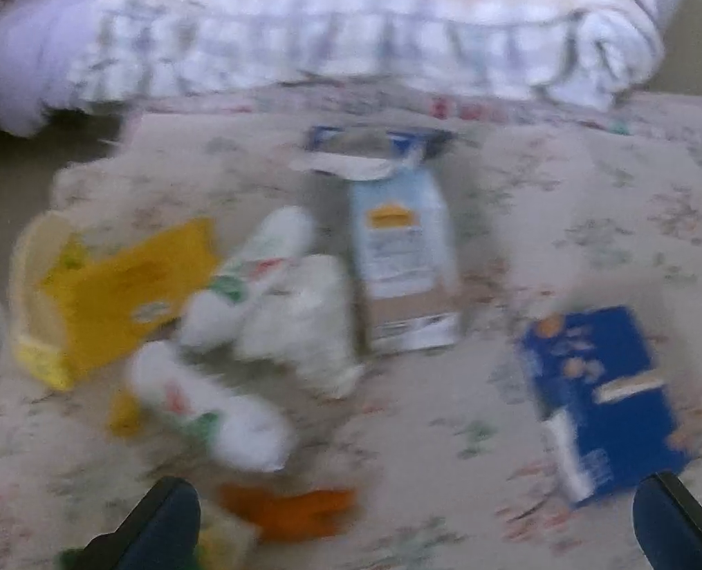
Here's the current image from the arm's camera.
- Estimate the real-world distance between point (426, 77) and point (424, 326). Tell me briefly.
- 0.223 m or so.
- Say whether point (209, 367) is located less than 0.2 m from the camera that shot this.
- No
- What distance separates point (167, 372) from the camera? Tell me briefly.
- Looks like 0.267 m.
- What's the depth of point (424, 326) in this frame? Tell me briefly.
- Roughly 0.264 m from the viewpoint.
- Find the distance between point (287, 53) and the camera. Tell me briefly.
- That's 0.410 m.
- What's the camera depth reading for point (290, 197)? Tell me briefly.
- 0.379 m from the camera.
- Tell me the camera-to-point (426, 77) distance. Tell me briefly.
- Point (426, 77) sits about 0.385 m away.
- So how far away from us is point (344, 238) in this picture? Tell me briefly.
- It's roughly 0.343 m from the lens.
